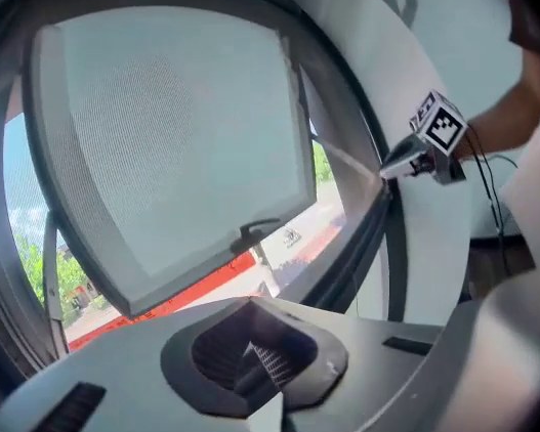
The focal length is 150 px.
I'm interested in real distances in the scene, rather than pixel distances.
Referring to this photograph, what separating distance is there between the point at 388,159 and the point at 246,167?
37.5 centimetres

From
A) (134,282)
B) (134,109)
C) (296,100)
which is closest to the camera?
(134,109)

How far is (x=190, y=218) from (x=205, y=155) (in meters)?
0.17

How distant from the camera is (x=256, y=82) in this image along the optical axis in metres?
0.41

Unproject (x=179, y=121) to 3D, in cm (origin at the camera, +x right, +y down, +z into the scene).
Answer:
(-20.9, -22.9, 29.7)

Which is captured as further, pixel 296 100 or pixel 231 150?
pixel 296 100

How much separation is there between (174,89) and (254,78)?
0.27 m

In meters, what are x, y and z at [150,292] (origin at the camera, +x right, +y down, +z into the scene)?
(-0.316, 0.208, 0.316)

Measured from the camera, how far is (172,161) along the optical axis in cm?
31.0

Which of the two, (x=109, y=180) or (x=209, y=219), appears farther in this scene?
(x=209, y=219)

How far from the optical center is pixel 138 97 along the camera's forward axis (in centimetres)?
21.6

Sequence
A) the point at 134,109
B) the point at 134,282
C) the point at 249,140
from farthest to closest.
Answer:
the point at 249,140
the point at 134,282
the point at 134,109

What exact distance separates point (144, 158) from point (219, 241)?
0.30 meters

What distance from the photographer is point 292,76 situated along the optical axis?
0.48 metres

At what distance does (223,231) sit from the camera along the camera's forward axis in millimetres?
451

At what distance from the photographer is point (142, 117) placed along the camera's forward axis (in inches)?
9.33

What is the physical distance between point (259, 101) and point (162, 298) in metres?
0.65

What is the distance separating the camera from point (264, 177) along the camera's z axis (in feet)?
1.71

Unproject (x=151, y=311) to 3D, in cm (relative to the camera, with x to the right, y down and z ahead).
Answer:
(-30.7, 25.7, 29.7)

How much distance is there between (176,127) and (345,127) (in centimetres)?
55.0

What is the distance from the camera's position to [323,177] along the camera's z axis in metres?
0.70

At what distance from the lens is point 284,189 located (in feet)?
1.97

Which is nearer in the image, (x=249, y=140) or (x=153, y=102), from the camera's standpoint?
(x=153, y=102)
